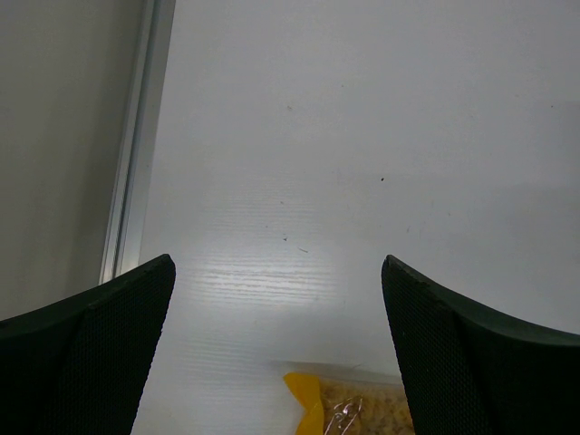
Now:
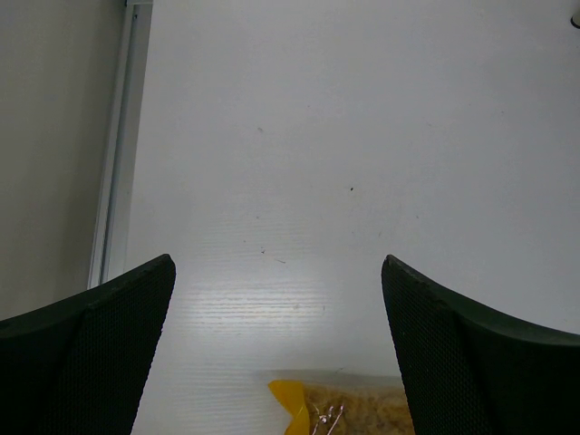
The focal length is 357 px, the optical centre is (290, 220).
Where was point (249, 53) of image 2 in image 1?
[282, 22]
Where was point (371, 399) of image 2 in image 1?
[388, 400]
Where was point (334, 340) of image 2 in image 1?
[353, 335]
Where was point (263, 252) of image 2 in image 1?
[285, 239]
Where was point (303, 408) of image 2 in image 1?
[318, 403]
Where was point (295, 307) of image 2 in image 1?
[315, 299]
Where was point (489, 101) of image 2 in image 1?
[539, 94]
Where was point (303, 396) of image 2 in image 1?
[318, 391]
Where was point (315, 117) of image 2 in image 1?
[349, 98]
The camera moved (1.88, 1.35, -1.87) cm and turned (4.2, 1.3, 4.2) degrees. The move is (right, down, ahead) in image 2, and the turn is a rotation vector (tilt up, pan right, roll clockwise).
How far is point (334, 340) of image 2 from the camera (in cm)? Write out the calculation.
Same point in image 1: (353, 335)
Lens distortion: small
With the camera's turn undone = (353, 335) rotated by (-4.2, -1.3, -4.2) degrees = (356, 359)
Shift in x = 356 - 334 = 22 px
Pixels from centre = 356 - 290 = 66 px
Depth = (focal length * move right - pixels from centre * move ahead) / shift = (357 * 1.88 - 66 * (-1.87)) / 22 = (671.16 - (-123.42)) / 22 = 794.58 / 22 = 36.1 cm
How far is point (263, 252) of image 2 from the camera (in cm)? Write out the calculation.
Same point in image 1: (285, 239)
Lens distortion: small
With the camera's turn undone = (285, 239) rotated by (-4.2, -1.3, -4.2) degrees = (279, 266)
Shift in x = 279 - 263 = 16 px
Pixels from centre = 279 - 290 = -11 px
Depth = (focal length * move right - pixels from centre * move ahead) / shift = (357 * 1.88 - (-11) * (-1.87)) / 16 = (671.16 - 20.57) / 16 = 650.59 / 16 = 40.7 cm
